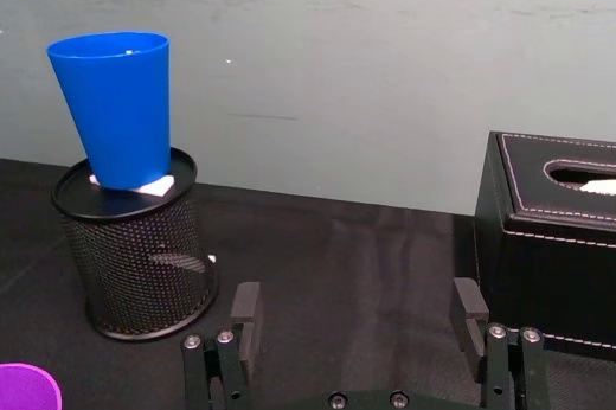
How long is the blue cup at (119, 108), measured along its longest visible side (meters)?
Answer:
0.093 meters
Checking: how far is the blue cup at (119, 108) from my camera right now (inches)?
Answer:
9.6 inches
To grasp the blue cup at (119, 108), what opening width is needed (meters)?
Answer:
0.052 meters
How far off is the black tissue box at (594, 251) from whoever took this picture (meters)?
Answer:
0.256 meters
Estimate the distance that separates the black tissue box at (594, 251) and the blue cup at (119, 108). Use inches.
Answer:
10.6 inches
